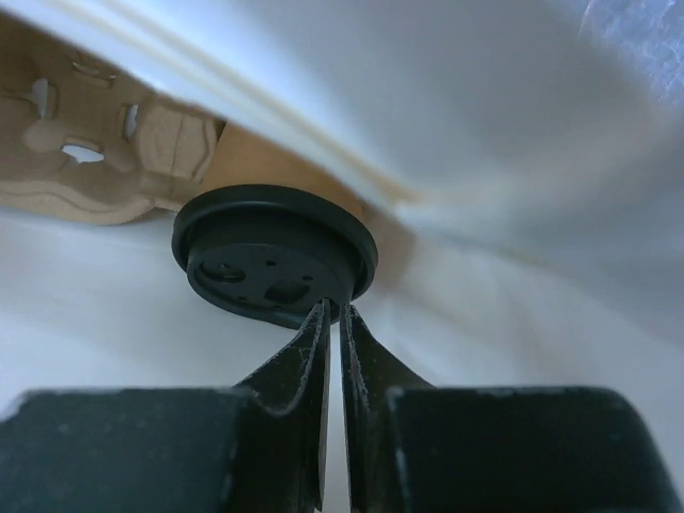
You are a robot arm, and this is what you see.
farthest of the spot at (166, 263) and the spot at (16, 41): spot at (166, 263)
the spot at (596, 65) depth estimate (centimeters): 31
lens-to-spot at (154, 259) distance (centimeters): 28
